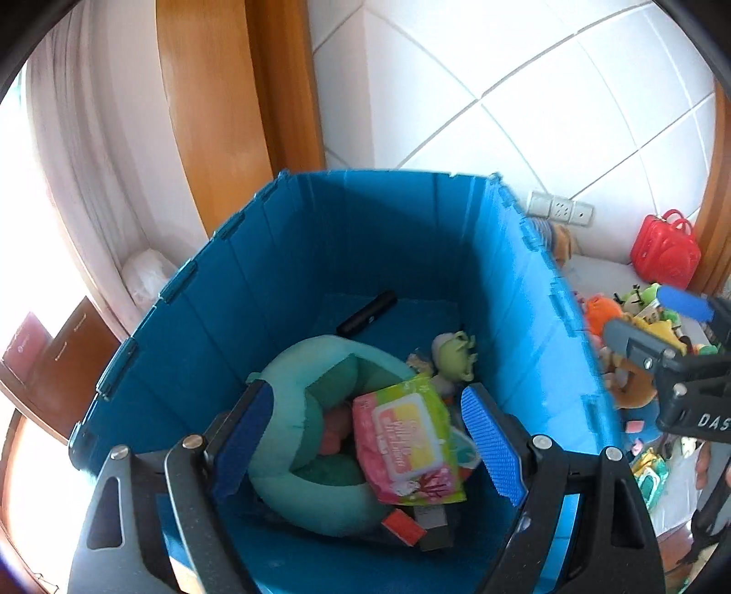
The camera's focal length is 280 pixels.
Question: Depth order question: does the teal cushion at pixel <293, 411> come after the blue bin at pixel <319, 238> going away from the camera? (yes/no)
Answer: No

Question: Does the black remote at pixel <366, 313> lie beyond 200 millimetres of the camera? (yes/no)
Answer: Yes

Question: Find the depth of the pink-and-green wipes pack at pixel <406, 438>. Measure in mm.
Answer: 287 millimetres

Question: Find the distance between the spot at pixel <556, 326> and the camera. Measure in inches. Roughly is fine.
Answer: 8 inches

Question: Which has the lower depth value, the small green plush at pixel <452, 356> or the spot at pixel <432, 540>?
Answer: The spot at pixel <432, 540>

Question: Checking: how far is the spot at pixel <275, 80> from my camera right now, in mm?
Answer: 492 millimetres

